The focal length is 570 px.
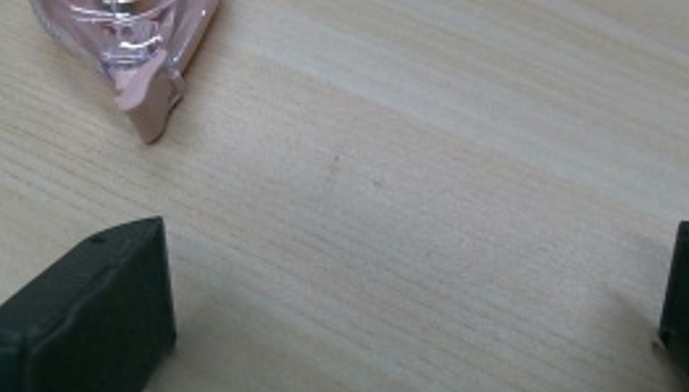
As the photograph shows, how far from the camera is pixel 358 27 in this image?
0.134 m

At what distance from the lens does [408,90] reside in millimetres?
125

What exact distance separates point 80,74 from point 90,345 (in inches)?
3.30

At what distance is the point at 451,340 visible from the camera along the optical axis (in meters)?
0.098

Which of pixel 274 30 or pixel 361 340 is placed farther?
pixel 274 30

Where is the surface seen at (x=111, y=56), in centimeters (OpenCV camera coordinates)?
(-4.8, -2.9, 11.9)

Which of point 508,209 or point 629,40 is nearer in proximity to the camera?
point 508,209

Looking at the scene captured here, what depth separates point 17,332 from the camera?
57 mm

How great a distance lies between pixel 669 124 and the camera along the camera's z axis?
11.8 centimetres

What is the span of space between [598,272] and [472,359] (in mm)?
29

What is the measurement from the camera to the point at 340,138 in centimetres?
11.9

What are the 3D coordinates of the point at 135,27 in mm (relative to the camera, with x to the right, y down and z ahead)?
(-45, -36, 126)

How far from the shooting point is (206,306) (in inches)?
4.03

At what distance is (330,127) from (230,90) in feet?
0.079

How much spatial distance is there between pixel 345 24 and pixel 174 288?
7.1 cm

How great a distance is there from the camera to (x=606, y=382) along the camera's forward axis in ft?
0.306

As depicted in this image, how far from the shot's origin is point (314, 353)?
0.098 metres

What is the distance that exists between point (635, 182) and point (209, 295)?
0.085 meters

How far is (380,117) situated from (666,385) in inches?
2.87

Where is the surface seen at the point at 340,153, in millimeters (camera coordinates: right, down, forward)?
(-1, -9, 117)

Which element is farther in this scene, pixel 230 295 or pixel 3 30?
pixel 3 30
